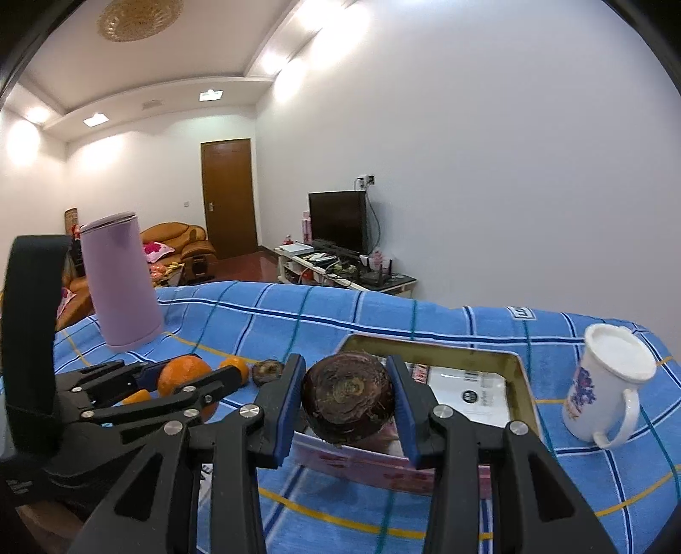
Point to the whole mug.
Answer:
(605,384)

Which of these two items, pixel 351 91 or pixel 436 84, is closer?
pixel 436 84

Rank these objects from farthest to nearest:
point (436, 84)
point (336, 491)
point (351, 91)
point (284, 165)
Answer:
point (284, 165) → point (351, 91) → point (436, 84) → point (336, 491)

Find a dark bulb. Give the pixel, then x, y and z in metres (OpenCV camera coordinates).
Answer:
(348,394), at (0.002, 0.039, 0.096)

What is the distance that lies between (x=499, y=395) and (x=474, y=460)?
0.243 m

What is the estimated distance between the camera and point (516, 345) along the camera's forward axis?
0.874 feet

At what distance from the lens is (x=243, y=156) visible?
12.511ft

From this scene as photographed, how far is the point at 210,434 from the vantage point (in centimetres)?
7.0

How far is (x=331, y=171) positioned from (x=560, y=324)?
221.7 centimetres

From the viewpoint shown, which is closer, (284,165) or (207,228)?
(284,165)

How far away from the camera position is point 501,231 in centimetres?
106.4

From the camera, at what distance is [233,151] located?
3.682m

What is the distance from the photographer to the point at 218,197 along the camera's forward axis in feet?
12.508

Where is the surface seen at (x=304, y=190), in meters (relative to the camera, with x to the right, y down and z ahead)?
(-0.431, -1.114, 2.637)

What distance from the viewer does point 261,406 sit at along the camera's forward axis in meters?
0.083

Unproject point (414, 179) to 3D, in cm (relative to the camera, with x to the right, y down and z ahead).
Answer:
(42.3, -69.2, 142.5)

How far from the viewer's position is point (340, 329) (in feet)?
1.128

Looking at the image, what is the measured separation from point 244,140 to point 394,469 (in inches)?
190.93

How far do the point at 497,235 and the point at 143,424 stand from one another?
1347mm
